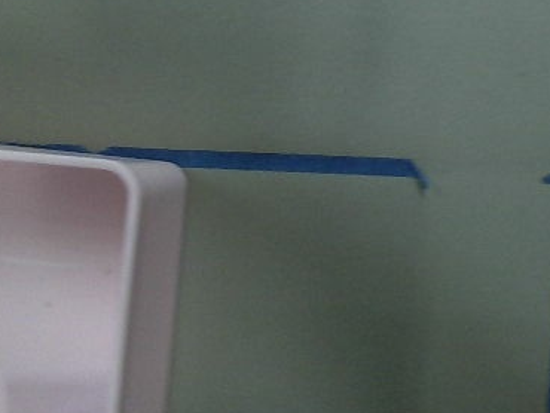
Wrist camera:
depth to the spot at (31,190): 15.8 inches.
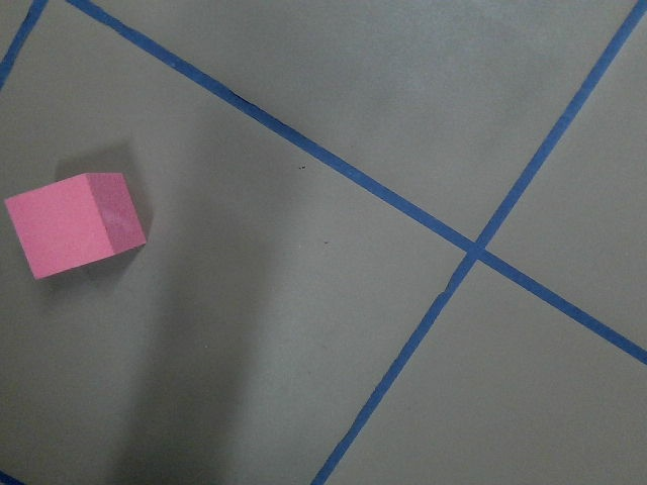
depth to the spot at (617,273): 15.4 inches.
